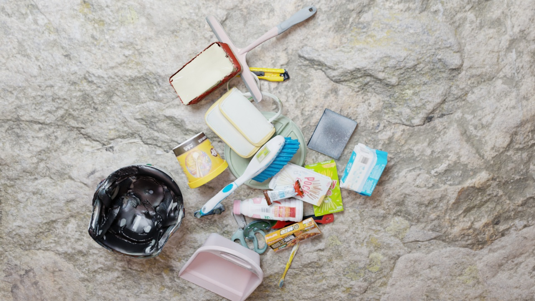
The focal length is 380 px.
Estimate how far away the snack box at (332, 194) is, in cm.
110.0
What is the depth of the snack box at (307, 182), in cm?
106.2
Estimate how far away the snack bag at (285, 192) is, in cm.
104.0
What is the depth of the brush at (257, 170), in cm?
101.2
